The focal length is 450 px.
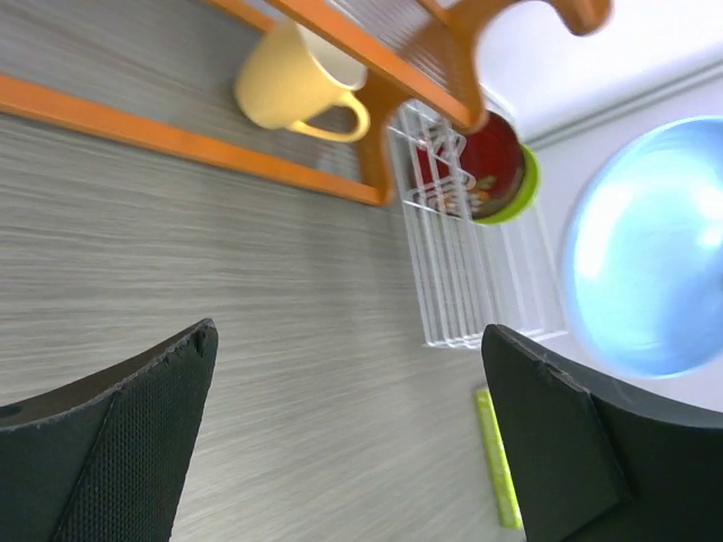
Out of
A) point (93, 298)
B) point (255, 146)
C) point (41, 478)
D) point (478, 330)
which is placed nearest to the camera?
point (41, 478)

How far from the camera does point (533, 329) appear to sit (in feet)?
2.947

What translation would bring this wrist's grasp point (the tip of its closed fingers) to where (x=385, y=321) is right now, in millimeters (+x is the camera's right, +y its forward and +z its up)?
(31, 387, -39)

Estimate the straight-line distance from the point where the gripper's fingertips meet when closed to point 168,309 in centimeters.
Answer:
22.8

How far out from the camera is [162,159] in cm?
35.3

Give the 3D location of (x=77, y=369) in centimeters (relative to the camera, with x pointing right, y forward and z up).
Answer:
(-17.7, 27.3, -6.0)

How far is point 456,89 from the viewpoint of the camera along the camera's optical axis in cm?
47.9

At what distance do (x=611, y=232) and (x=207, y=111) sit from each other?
35.3 centimetres

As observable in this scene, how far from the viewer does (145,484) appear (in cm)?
9.6

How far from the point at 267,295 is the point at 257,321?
0.028 metres

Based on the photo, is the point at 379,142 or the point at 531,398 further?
the point at 379,142

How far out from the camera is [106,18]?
0.341m

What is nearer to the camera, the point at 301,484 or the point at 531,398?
the point at 531,398

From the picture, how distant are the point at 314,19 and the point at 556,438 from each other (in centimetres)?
29.4

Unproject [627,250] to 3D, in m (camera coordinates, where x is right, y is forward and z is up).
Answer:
(0.208, 0.345, 0.018)

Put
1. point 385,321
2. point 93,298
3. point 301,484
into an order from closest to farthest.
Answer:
1. point 93,298
2. point 301,484
3. point 385,321

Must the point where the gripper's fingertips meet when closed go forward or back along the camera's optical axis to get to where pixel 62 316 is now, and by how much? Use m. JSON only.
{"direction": "forward", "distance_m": 0.125}

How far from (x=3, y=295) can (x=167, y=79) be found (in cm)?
21.6

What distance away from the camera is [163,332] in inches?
12.64

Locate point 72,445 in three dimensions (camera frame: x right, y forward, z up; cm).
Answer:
(-4.7, 7.1, -2.8)

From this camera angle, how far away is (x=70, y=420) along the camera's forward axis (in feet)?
0.233

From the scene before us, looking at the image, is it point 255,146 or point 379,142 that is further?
point 379,142

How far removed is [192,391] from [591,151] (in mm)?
908

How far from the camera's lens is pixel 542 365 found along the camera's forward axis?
10.2 centimetres

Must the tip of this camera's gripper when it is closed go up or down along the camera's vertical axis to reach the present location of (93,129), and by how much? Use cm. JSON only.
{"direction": "up", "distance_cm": 11.6}

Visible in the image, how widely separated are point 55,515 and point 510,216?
695 mm

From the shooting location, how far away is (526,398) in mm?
110
